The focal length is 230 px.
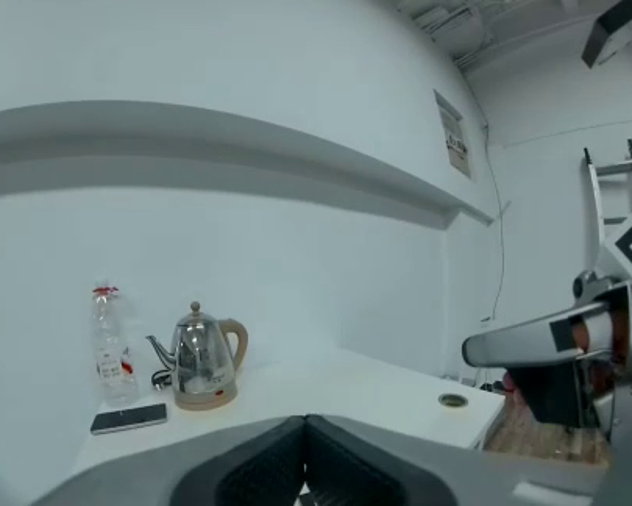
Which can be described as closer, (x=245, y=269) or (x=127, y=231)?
(x=127, y=231)

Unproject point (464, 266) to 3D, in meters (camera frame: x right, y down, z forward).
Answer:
(0.991, 0.055, 1.454)

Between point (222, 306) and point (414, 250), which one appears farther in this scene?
point (414, 250)

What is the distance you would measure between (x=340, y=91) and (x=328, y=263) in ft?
2.139

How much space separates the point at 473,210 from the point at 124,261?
75.81 inches

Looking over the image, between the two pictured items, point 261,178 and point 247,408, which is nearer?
point 247,408

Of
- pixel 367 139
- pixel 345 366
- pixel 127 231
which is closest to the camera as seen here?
pixel 127 231

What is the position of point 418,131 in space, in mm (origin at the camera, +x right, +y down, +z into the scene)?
(517, -630, 1139)

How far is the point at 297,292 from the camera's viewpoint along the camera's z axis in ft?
2.620

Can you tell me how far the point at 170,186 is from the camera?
2.026 feet

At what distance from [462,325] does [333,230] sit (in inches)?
47.23

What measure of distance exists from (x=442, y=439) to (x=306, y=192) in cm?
83.2

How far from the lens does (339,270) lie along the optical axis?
36.27 inches

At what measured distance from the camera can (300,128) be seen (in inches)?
27.54

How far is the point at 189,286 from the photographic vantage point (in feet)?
1.988

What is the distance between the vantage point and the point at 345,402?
44.6 cm

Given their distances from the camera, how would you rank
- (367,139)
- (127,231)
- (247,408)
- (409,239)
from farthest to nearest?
(409,239) > (367,139) > (127,231) > (247,408)

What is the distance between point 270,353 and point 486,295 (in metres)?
1.750

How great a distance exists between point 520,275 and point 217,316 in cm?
217.6

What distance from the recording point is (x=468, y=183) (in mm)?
1474

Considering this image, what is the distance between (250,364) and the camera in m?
0.661

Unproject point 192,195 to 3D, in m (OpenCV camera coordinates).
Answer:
(-0.355, -0.178, 0.650)

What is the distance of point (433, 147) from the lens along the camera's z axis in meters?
1.209
